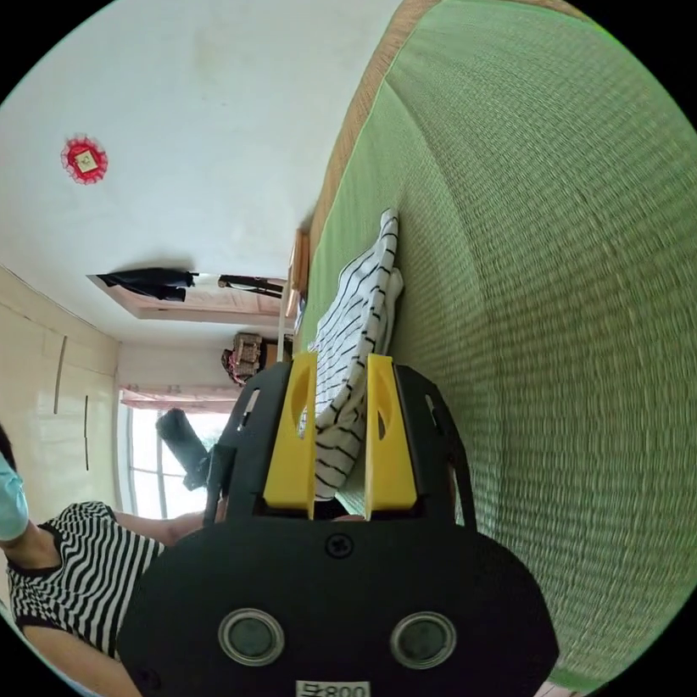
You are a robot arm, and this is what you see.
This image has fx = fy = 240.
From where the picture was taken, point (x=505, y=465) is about 9.5 cm away.
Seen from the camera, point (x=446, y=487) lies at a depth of 6.1 cm.
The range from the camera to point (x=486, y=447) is 11.0 cm.
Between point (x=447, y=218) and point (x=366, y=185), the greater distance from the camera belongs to point (x=366, y=185).
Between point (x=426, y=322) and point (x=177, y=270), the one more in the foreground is point (x=426, y=322).
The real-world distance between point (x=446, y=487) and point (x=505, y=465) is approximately 6.1 cm.
